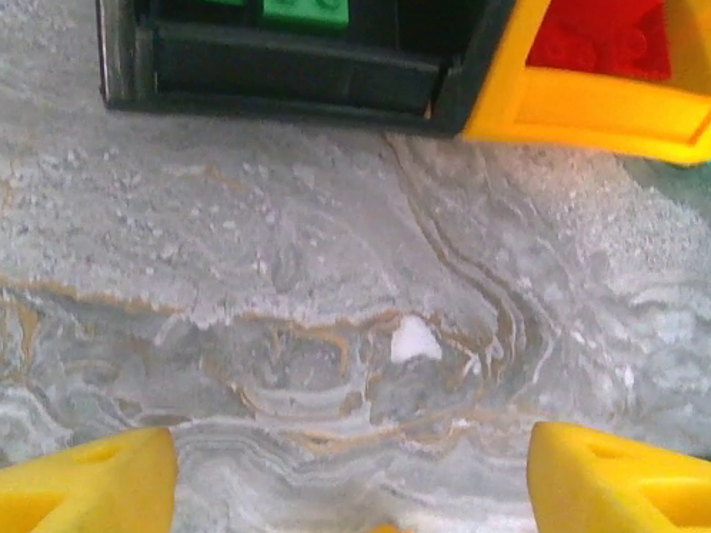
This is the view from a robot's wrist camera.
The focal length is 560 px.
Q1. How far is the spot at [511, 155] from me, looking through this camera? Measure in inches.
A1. Its depth is about 9.6 inches.

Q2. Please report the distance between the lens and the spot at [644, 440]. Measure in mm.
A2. I'd say 249 millimetres.

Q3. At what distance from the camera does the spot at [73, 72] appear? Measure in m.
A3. 0.188 metres, roughly.

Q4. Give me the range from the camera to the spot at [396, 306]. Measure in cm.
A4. That's 21.7 centimetres.

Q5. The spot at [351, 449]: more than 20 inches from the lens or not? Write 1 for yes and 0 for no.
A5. 0

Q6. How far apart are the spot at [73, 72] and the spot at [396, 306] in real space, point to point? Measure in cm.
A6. Around 14.3 centimetres.

